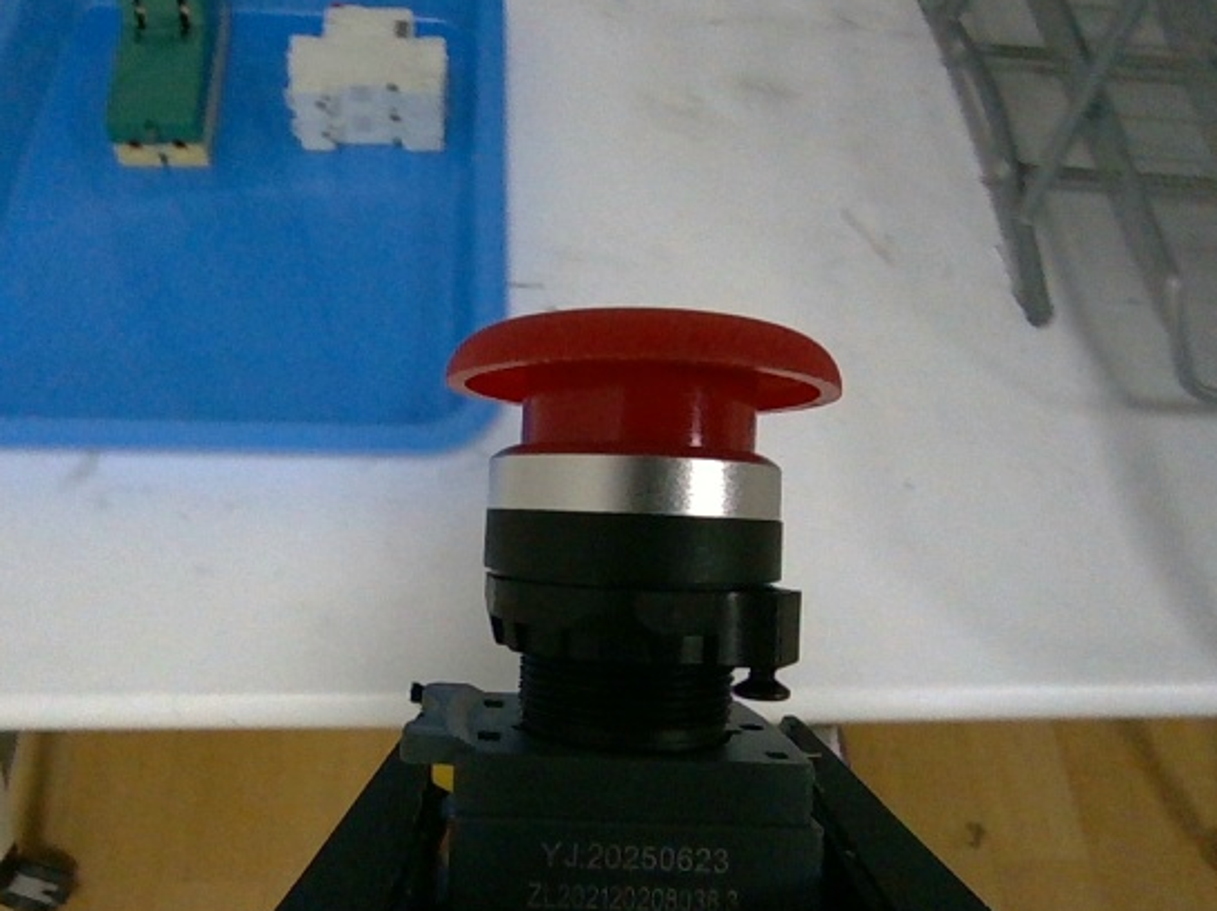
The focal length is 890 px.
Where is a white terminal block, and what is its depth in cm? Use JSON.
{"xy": [367, 81], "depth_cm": 43.7}
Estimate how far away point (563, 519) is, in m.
0.08
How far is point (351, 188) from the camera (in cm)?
44.3
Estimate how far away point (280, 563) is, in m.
0.36
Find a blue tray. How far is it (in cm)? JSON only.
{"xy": [43, 327], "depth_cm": 40.1}
